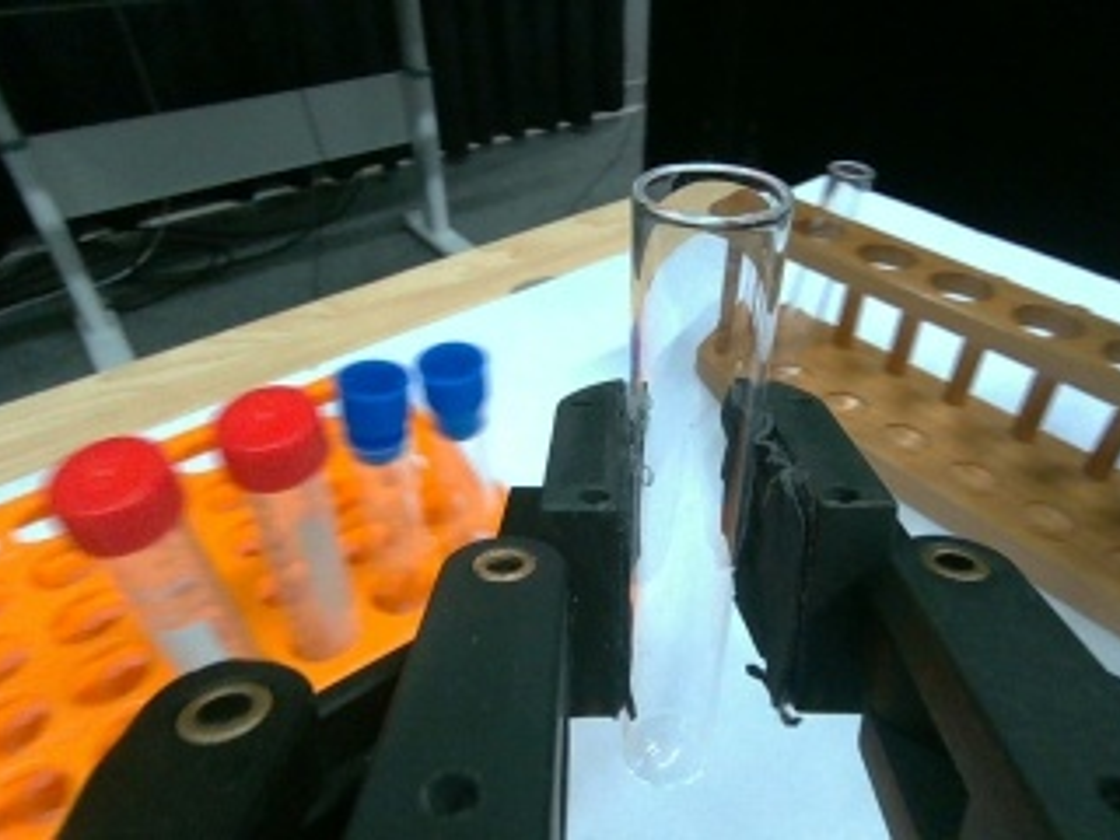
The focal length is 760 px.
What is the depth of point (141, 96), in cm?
160.9
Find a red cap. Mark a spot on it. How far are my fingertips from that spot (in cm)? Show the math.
Where the fingertips would meet: pixel (682, 465), depth ~ 11.2 cm
Red cap: pixel (113, 488), depth ~ 13.1 cm
Forward = object depth - fingertip depth = 13.1 - 11.2 = 1.9 cm
Right of the fingertips ~ -9.7 cm
Down from the fingertips ~ 0.5 cm
Distance = sqrt(forward**2 + right**2 + down**2) = sqrt(1.9**2 + (-9.7)**2 + 0.5**2) = 9.9 cm
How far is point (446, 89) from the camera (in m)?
2.13
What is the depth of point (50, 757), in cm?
16.6
